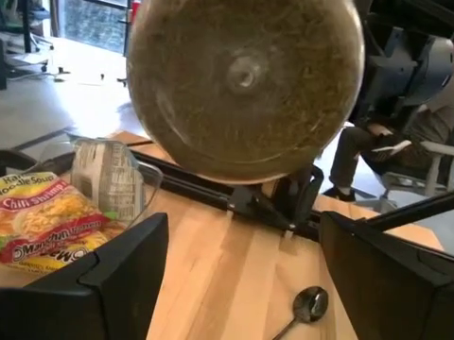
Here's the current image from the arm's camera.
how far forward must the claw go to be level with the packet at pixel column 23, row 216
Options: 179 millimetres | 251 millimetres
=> 179 millimetres
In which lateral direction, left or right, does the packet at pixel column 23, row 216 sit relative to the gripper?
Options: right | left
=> left
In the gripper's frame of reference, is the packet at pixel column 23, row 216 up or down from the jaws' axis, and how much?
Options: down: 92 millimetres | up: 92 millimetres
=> down: 92 millimetres
